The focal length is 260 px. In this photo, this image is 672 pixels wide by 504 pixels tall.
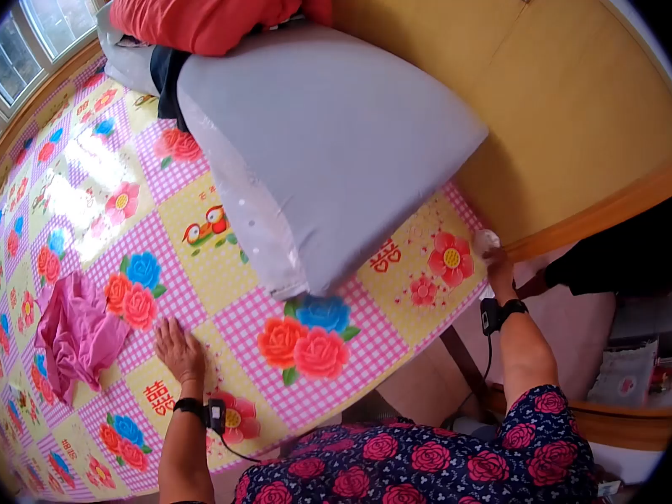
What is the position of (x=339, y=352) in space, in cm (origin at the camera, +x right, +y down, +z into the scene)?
(0.8, 20.3, 49.7)

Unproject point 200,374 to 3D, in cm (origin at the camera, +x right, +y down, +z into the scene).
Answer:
(-26.9, 24.8, 42.4)

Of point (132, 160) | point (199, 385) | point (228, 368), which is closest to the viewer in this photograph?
point (199, 385)

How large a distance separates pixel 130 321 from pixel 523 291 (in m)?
1.83

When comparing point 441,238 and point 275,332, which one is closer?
point 275,332

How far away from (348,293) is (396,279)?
0.11 m

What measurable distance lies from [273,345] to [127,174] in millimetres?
613

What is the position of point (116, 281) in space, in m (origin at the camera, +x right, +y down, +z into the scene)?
(-0.537, 0.073, 0.463)

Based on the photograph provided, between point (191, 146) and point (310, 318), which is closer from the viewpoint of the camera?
point (310, 318)

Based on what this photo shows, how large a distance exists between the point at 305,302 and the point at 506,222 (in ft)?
1.69

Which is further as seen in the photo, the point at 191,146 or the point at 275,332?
the point at 191,146

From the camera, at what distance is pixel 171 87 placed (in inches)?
17.03

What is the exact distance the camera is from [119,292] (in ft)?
1.50

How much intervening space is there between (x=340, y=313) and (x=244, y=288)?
20.2 centimetres

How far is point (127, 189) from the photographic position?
0.52 metres

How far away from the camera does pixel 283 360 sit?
0.48 m

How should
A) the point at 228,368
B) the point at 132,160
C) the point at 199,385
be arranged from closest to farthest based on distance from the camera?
the point at 199,385 < the point at 228,368 < the point at 132,160

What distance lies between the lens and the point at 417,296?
1.792 feet

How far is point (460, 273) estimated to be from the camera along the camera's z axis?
1.874 ft

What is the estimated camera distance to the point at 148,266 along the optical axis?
48.3cm

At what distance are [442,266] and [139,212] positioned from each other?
29.99 inches

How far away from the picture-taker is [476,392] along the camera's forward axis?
1.25 metres

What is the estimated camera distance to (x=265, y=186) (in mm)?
389
